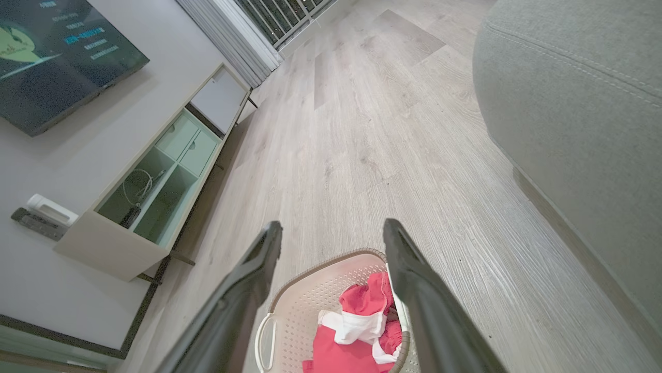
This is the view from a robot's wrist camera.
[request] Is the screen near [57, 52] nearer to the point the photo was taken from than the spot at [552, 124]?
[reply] No.
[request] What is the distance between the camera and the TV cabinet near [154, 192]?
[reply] 130 centimetres.
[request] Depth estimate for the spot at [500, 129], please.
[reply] 39 centimetres.
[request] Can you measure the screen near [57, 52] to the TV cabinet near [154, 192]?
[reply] 107 centimetres.
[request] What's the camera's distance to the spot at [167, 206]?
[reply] 164 centimetres.
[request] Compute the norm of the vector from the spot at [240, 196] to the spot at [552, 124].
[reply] 147 centimetres.
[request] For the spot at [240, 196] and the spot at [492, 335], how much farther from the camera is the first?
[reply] 109 centimetres.
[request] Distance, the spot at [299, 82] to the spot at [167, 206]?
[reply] 148 centimetres.
